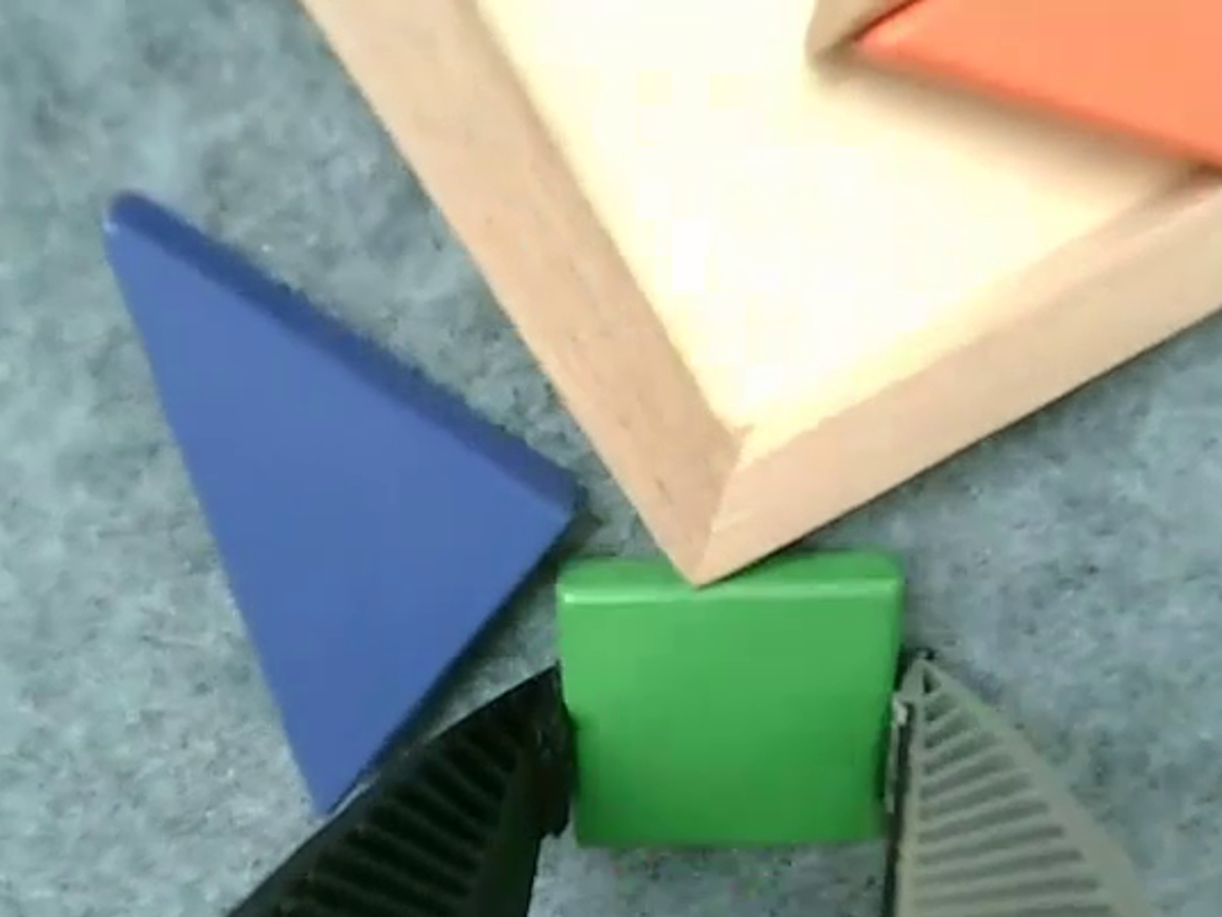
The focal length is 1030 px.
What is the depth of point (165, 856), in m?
0.13
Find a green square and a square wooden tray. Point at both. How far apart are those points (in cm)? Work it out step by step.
Green square: pixel (728, 696), depth ≈ 10.7 cm
Square wooden tray: pixel (591, 343), depth ≈ 9.1 cm
Offset in the image plane ≈ 3.6 cm
Depth offset = 10.7 − 9.1 = 1.6 cm
Distance = √(offset in the image plane² + depth offset²) = √(3.6² + 1.6²) = 3.9 cm
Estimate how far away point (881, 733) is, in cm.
11.0
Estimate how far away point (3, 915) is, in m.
0.13
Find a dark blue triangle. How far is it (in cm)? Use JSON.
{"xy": [340, 525], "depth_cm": 9.5}
